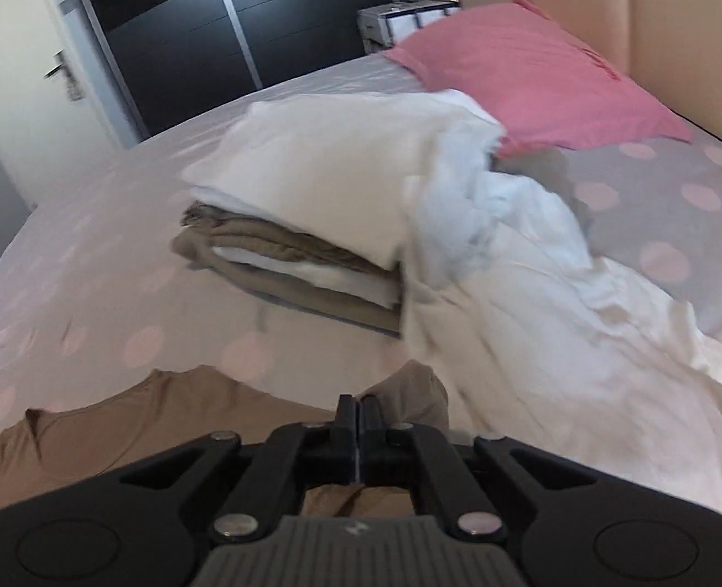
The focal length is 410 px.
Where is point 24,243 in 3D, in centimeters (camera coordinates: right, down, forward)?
(-114.6, -18.2, 106.4)

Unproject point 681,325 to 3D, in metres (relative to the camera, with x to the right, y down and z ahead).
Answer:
(0.325, 0.030, 0.329)

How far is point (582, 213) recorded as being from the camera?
1.580 feet

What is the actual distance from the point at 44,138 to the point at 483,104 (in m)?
2.610

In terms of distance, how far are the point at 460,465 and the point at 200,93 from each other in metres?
2.564

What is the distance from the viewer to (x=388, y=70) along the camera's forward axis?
1.161 metres

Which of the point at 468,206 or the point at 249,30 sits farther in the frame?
the point at 249,30

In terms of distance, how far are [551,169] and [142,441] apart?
0.601 metres

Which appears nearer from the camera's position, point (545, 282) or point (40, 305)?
point (545, 282)

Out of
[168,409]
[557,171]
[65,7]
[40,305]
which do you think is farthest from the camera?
[65,7]

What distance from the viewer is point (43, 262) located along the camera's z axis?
86.3cm

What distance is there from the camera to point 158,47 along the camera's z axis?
1858mm

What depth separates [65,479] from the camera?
0.374 meters

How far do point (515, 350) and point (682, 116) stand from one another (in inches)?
30.06

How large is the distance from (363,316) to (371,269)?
6.8 cm

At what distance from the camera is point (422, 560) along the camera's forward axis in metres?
0.048

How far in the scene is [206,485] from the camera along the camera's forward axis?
0.222 ft

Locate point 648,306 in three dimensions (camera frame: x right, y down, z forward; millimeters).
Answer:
(301, 11, 359)

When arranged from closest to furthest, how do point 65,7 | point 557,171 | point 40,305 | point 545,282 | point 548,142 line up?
point 545,282
point 557,171
point 548,142
point 40,305
point 65,7

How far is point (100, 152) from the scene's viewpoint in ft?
6.901

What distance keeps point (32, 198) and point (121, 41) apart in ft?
4.032

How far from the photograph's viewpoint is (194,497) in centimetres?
6.2

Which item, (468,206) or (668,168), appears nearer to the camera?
(468,206)
